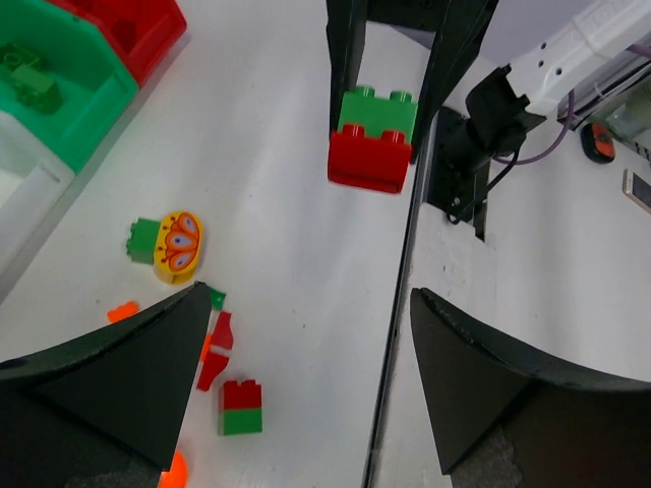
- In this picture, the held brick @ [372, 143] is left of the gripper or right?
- Right
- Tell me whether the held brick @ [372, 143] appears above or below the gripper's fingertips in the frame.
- Above
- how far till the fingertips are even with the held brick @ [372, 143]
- 4.9 cm
